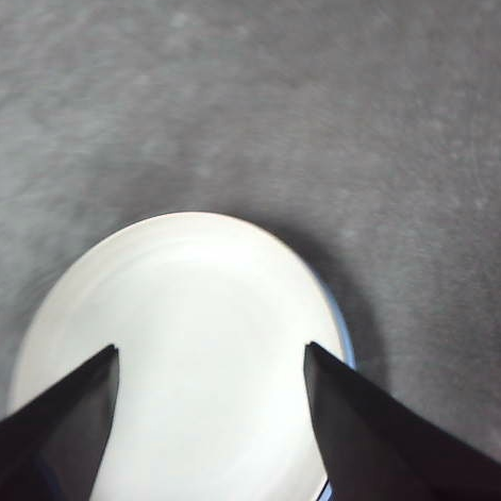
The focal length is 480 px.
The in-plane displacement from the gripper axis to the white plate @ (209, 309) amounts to 0.1 cm left and 7.3 cm down.
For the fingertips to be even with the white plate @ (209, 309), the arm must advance 15.8 cm.
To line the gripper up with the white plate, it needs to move 0.1 cm left.
